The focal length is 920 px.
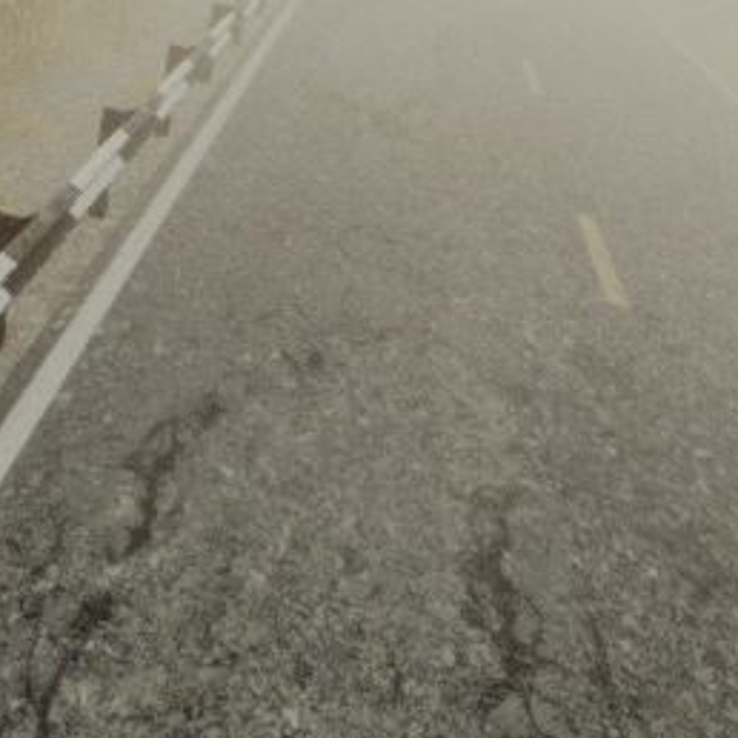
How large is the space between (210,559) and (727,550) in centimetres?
278

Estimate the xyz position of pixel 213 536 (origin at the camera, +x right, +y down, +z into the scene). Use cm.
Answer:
(-75, 76, 430)

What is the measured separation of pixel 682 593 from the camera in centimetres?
491

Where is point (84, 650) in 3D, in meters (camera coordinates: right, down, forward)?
(-1.14, 1.10, 3.61)

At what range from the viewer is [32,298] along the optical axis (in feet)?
18.7

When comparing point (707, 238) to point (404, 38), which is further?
point (404, 38)

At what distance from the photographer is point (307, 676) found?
3831 millimetres

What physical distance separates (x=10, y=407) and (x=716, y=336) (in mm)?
5330

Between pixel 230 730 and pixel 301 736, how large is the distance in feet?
0.89

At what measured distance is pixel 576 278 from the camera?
7.72m

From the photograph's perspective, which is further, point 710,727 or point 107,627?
point 710,727

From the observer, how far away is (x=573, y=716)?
4085mm

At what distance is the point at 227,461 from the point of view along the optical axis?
475 centimetres

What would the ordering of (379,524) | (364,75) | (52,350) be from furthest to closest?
(364,75) → (52,350) → (379,524)

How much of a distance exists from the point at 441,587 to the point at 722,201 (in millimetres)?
7511

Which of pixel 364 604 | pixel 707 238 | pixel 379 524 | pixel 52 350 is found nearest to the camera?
pixel 364 604

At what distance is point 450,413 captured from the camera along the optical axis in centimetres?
563

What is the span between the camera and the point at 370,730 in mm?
3719

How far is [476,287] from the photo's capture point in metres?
7.12

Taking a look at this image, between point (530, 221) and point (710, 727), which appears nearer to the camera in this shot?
point (710, 727)

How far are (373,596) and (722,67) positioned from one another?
54.0 ft

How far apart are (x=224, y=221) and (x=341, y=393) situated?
2238mm

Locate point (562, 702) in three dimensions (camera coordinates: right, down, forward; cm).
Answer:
(74, 134, 413)
